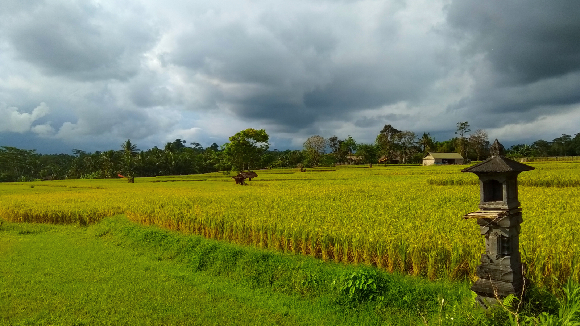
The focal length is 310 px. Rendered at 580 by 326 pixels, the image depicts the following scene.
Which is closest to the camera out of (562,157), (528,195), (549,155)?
(528,195)

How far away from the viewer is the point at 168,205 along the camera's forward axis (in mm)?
11945

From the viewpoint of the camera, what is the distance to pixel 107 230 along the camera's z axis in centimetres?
1057

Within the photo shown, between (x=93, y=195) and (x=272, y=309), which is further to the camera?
(x=93, y=195)

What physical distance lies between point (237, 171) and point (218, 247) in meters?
40.1

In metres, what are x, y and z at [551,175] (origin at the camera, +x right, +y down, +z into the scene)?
(15.69, 0.73, 18.78)

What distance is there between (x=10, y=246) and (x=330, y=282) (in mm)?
9317

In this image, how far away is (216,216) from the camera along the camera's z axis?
8.86 m

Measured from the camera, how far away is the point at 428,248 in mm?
5082

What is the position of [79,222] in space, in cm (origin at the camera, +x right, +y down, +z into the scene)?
(-826, 235, 1228)

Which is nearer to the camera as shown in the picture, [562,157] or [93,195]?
[93,195]

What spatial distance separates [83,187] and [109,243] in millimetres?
24952

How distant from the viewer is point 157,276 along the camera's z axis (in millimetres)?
6316

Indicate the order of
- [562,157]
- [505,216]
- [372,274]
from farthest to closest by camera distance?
1. [562,157]
2. [372,274]
3. [505,216]

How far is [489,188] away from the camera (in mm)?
4004

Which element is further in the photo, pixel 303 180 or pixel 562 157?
pixel 562 157

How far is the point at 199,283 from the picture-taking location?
5980 millimetres

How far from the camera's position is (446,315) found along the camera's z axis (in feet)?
11.6

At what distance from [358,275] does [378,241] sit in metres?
1.05

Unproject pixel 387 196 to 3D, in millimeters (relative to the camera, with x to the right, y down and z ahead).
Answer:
(4115, 1402, 13234)

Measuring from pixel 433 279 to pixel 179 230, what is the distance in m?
7.12

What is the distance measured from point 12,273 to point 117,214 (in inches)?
236

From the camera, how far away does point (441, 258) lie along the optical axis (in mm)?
4969
